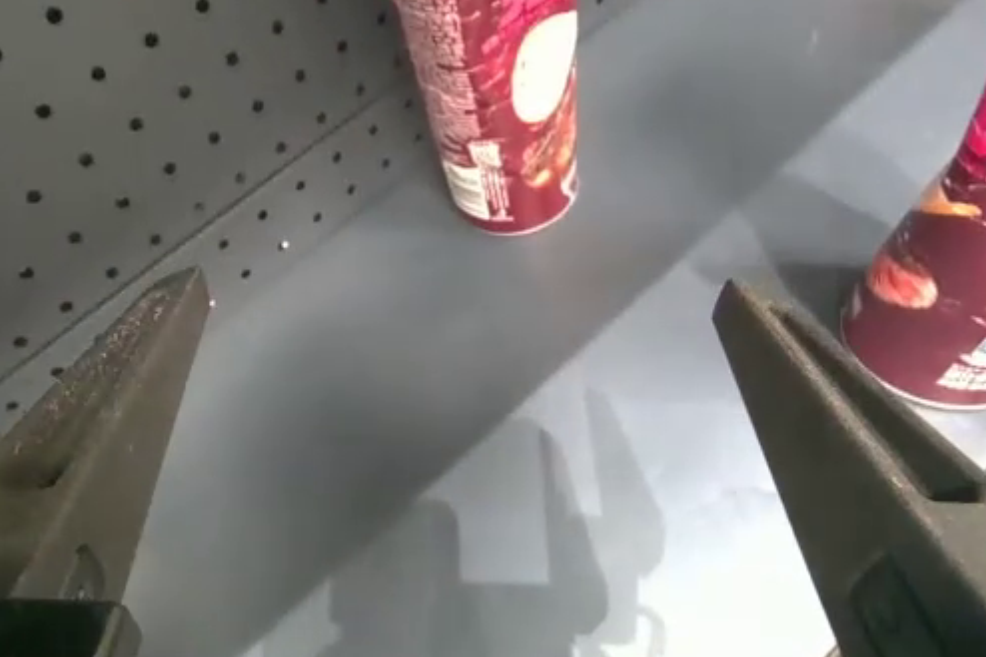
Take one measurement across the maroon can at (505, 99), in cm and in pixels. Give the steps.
True span: about 6.7 cm
Endpoints: (425, 101), (575, 99)
Span in pixels = sqrt((575 - 425)^2 + (101 - 99)^2) = 150 px
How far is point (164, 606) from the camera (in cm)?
27.6
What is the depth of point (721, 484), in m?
0.255
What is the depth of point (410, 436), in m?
0.294
